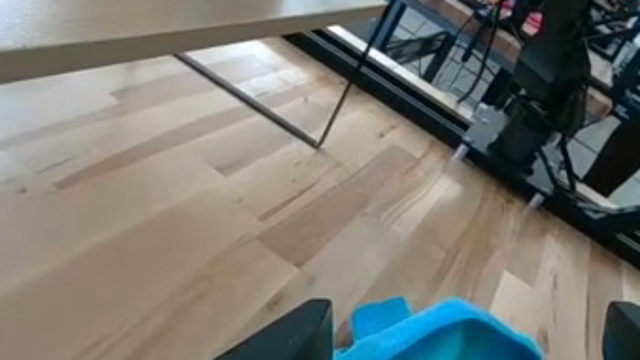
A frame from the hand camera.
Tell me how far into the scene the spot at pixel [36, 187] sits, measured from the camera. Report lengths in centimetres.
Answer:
38.5
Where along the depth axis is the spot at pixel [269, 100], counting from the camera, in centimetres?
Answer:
63.4
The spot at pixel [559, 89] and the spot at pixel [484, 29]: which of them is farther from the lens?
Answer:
spot at pixel [484, 29]
